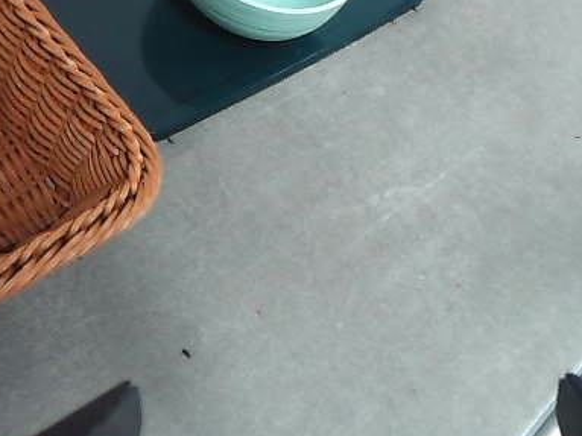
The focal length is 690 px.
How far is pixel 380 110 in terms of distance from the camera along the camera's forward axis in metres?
0.451

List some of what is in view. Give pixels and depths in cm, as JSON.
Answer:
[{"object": "basket", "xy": [23, 170], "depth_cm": 35.7}]

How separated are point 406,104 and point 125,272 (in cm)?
21.7

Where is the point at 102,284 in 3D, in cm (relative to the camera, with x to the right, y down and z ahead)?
(-9.3, 3.3, 35.2)

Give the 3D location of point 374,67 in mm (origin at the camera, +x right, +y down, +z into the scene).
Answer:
(57, -102, 466)

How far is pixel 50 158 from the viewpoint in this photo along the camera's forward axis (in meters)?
0.352

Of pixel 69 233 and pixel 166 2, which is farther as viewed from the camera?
pixel 166 2

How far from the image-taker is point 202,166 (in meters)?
0.397

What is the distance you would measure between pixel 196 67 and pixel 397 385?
0.220m

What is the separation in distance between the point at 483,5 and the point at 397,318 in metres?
0.273

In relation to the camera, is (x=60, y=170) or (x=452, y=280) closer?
(x=60, y=170)

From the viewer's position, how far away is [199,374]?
0.346 metres

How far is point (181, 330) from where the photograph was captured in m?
0.353

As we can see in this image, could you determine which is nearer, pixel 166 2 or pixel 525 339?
pixel 525 339

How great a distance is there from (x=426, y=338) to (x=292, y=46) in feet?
0.671

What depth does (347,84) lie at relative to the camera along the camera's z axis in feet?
1.486

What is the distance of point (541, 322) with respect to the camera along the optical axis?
0.413 m

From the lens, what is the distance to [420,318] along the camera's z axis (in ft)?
1.284
